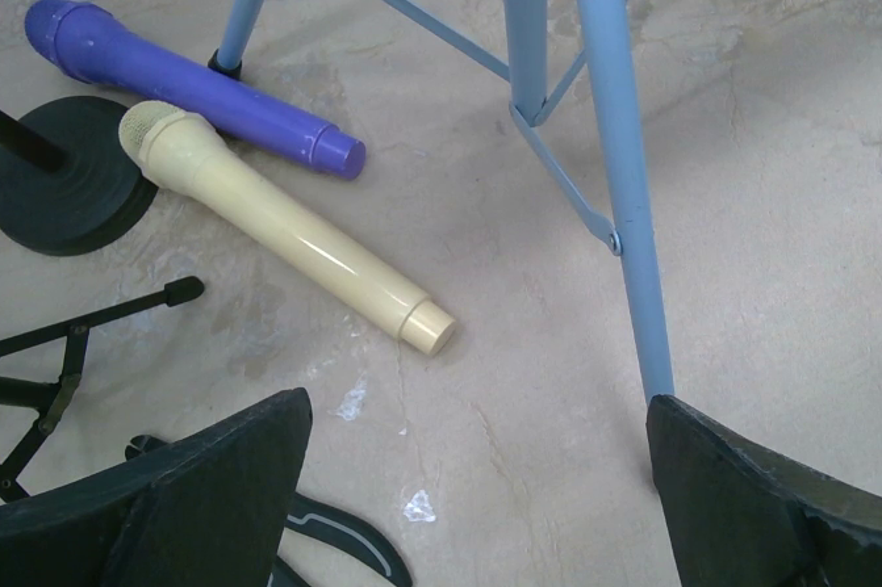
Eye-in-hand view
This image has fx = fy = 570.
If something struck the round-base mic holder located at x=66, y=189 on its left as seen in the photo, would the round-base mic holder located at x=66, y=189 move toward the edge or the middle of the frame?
the middle
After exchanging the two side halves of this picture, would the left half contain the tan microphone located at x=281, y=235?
no
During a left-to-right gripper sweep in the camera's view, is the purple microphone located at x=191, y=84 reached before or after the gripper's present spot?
before
